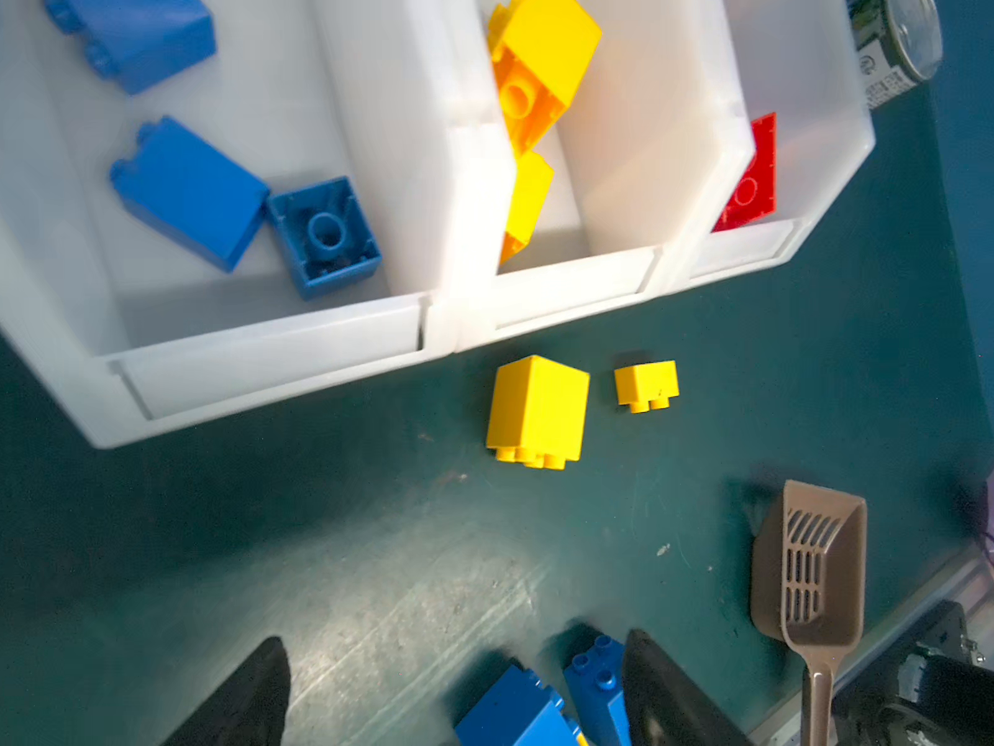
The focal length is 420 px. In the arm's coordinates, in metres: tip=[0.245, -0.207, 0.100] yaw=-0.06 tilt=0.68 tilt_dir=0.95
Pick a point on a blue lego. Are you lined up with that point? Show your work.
Blue lego: pixel (186, 190)
Where the gripper would land if lowered straight down: (367, 548)
Gap right in the picture ≈ -0.068 m
Gap up in the picture ≈ 0.122 m
Picture right, in the arm's axes = (cos(yaw), sin(yaw)) = (cos(-0.06), sin(-0.06)) = (0.998, -0.060)
Picture up, in the arm's axes = (-sin(yaw), cos(yaw)) = (0.060, 0.998)
Move = gap right × picture right + gap up × picture up = -0.068 × (0.998, -0.060) + 0.122 × (0.060, 0.998) = (-0.061, 0.126) m
New position = tip + move = (0.245, -0.207) + (-0.061, 0.126) = (0.184, -0.081) m
Length of the move = √((-0.061)² + 0.126²) = 0.140 m
Lined up (within 0.02 m)? 0.140 ≥ 0.02, so no
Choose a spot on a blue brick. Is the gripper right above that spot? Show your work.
Blue brick: pixel (327, 239)
Where the gripper would land if lowered straight down: (367, 548)
Gap right in the picture ≈ -0.022 m
Gap up in the picture ≈ 0.116 m
Picture right, in the arm's axes = (cos(yaw), sin(yaw)) = (cos(-0.06), sin(-0.06)) = (0.998, -0.060)
Picture up, in the arm's axes = (-sin(yaw), cos(yaw)) = (0.060, 0.998)
Move = gap right × picture right + gap up × picture up = -0.022 × (0.998, -0.060) + 0.116 × (0.060, 0.998) = (-0.015, 0.117) m
New position = tip + move = (0.245, -0.207) + (-0.015, 0.117) = (0.230, -0.090) m
Length of the move = √((-0.015)² + 0.117²) = 0.118 m
Lined up (within 0.02 m)? 0.118 ≥ 0.02, so no
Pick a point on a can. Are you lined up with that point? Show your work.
Can: pixel (894, 27)
Where the gripper would land if lowered straight down: (367, 548)
Gap right in the picture ≈ 0.324 m
Gap up in the picture ≈ 0.295 m
Picture right, in the arm's axes = (cos(yaw), sin(yaw)) = (cos(-0.06), sin(-0.06)) = (0.998, -0.060)
Picture up, in the arm's axes = (-sin(yaw), cos(yaw)) = (0.060, 0.998)
Move = gap right × picture right + gap up × picture up = 0.324 × (0.998, -0.060) + 0.295 × (0.060, 0.998) = (0.341, 0.275) m
New position = tip + move = (0.245, -0.207) + (0.341, 0.275) = (0.586, 0.068) m
Length of the move = √(0.341² + 0.275²) = 0.438 m
Lined up (within 0.02 m)? 0.438 ≥ 0.02, so no
